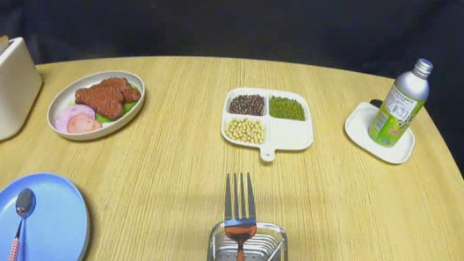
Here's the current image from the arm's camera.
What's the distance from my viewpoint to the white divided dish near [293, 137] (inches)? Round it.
18in.

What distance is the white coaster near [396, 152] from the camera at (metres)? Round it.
0.46m.

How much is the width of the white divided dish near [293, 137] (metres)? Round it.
0.16m.

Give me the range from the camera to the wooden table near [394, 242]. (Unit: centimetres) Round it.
36cm.

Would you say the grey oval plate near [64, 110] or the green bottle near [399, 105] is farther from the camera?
The grey oval plate.

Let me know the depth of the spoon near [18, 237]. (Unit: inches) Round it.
12in.

